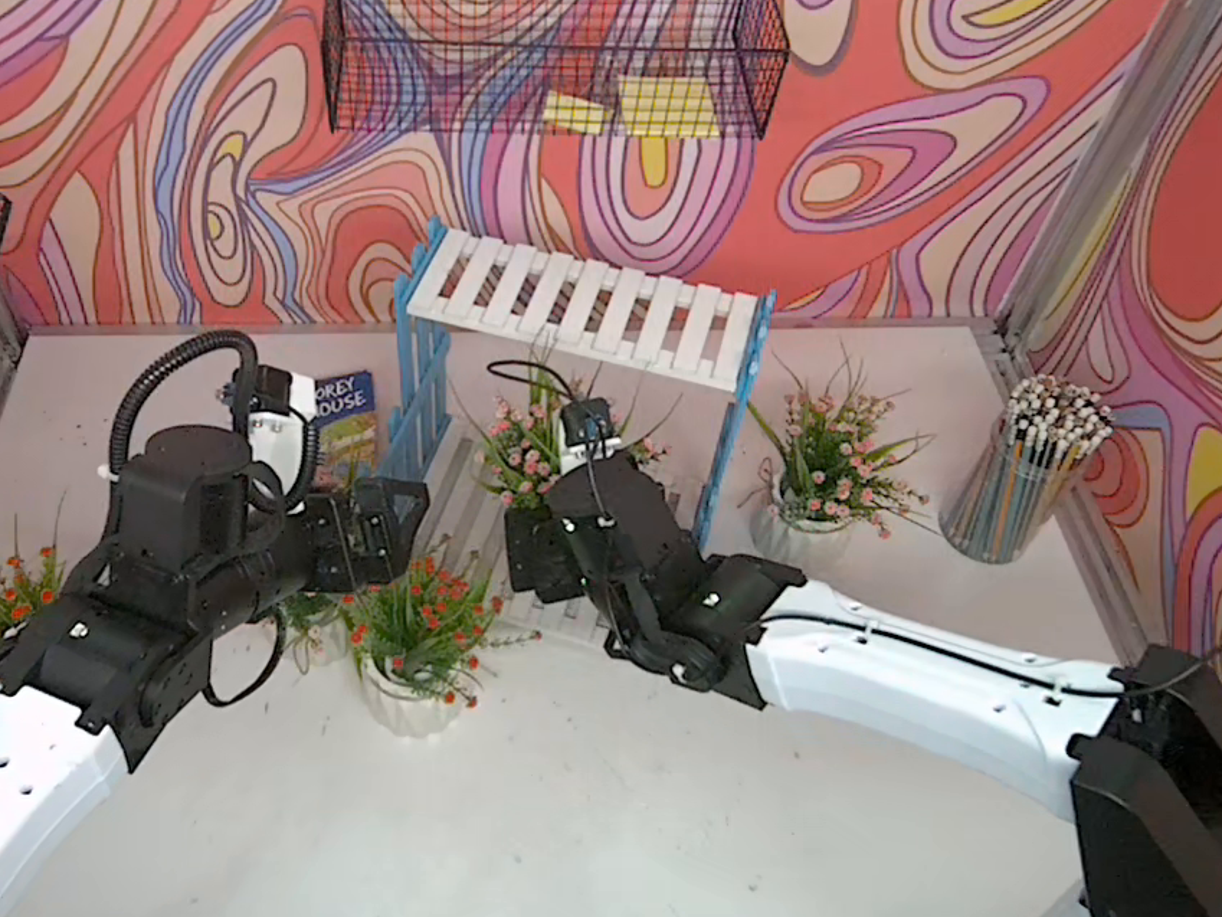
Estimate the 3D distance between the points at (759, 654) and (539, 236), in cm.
69.1
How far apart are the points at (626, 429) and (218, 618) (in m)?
0.372
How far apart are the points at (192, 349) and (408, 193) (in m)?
0.646
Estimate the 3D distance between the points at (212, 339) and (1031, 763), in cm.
43.8
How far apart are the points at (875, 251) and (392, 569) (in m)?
0.804
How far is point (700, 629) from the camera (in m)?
0.613
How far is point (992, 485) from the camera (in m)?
0.972
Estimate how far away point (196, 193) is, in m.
1.130
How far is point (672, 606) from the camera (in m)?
0.659
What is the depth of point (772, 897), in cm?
84.2
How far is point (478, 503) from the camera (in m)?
0.813
